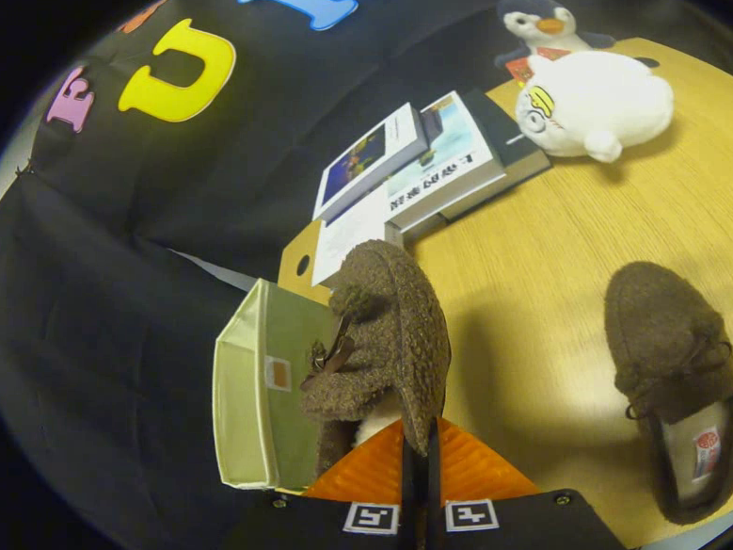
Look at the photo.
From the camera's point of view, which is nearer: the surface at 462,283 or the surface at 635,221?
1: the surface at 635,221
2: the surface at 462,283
1
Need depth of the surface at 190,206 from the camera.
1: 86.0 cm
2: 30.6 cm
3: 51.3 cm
1
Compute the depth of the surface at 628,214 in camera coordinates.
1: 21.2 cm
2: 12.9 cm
1
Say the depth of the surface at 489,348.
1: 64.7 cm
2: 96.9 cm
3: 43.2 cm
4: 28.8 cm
4
